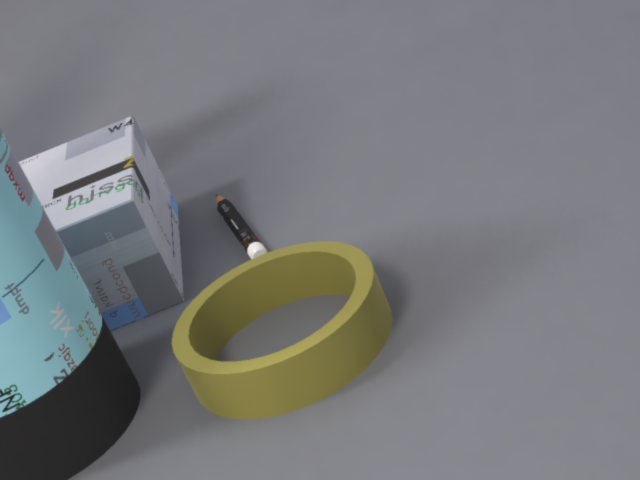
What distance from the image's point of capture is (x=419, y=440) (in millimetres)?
481

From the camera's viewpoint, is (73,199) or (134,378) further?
(73,199)

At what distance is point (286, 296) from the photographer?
0.598m

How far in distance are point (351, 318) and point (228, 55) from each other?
0.432 m

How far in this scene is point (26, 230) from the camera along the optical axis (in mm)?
518

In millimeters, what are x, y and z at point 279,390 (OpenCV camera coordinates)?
(-16, 60, 521)

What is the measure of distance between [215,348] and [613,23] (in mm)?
305

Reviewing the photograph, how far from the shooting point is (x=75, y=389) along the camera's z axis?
53.7 centimetres

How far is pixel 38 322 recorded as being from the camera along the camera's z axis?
0.521m

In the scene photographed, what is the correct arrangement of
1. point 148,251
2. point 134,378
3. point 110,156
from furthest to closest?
point 110,156 > point 148,251 > point 134,378

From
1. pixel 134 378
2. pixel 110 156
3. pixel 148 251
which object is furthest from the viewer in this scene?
pixel 110 156

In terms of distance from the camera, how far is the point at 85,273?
623 millimetres

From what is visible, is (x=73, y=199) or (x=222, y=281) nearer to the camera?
(x=222, y=281)

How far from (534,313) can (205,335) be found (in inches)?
5.77

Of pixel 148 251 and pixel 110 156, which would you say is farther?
pixel 110 156

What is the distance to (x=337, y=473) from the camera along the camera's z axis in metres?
0.482

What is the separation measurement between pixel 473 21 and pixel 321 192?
0.188m

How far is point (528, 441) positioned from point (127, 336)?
0.238 meters

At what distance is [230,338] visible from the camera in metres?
0.591

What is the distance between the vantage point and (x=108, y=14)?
1.119 meters

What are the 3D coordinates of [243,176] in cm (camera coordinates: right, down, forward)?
(-4.3, -3.6, 73.6)

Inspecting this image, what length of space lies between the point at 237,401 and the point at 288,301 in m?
0.082

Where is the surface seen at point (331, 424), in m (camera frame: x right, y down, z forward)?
(0.004, 0.071, 0.509)
